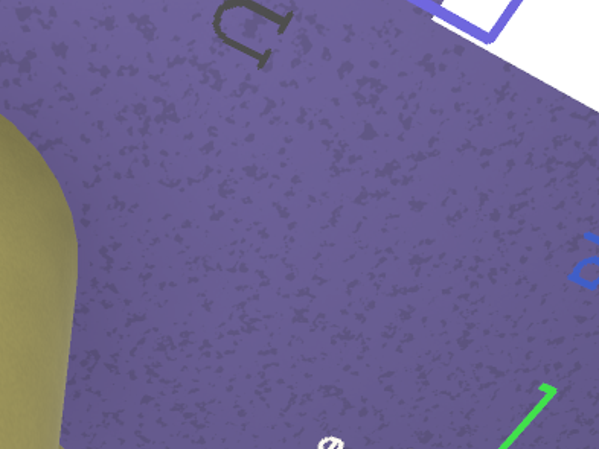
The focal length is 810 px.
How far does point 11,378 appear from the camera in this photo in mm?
108

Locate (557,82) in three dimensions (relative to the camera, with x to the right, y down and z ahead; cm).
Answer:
(5.3, -2.9, 17.2)

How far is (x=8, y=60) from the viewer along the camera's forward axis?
0.486 feet

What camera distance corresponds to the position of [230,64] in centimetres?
15.7

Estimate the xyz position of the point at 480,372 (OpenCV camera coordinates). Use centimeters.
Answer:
(4.4, 3.6, 20.9)

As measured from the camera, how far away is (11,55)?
14.8cm

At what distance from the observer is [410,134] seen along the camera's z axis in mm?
172

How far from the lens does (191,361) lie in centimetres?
19.2

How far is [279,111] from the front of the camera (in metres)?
0.164

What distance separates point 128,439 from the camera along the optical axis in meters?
0.201

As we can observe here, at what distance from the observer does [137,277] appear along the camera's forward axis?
178mm
